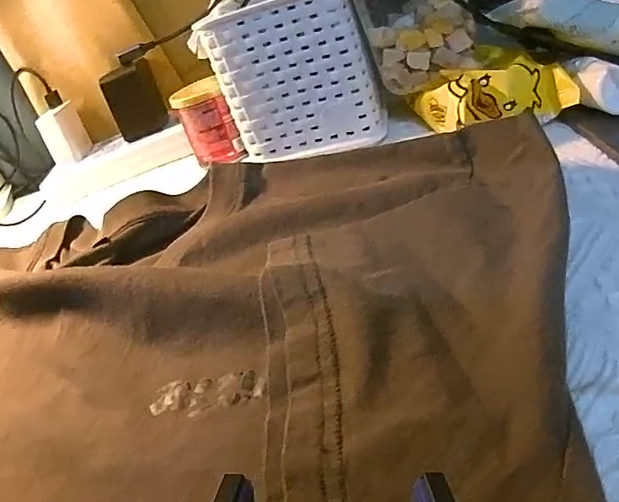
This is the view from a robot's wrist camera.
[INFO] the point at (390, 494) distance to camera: 5.4 inches.
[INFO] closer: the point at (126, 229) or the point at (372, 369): The point at (372, 369).
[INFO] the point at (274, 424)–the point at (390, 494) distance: 2.1 inches.
